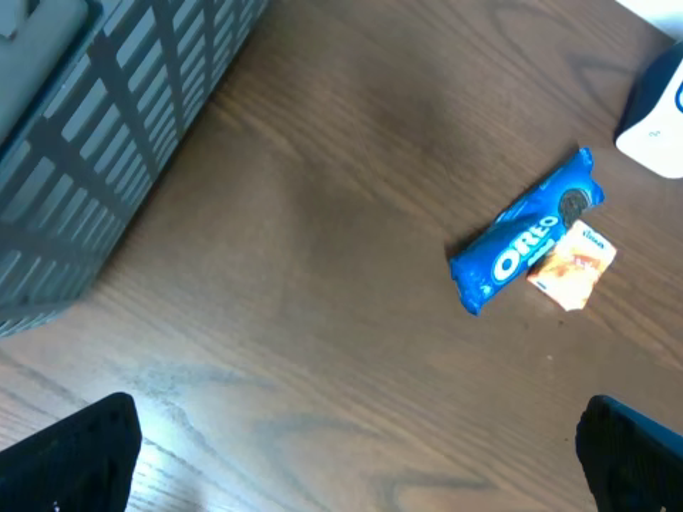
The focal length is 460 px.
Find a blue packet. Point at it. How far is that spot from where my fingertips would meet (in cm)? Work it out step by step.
Where the fingertips would meet: pixel (351, 420), depth: about 9.5 cm
Blue packet: pixel (531, 225), depth: about 41.3 cm
Forward = object depth - fingertip depth = 41.3 - 9.5 = 31.8 cm
Right of the fingertips: about 15.8 cm
Down from the fingertips: about -6.2 cm
Straight-line distance = sqrt(forward^2 + right^2 + down^2) = sqrt(31.8^2 + 15.8^2 + (-6.2)^2) = 36.0 cm
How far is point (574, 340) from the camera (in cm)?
45.0
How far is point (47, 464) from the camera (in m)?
0.07
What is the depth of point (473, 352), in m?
0.42
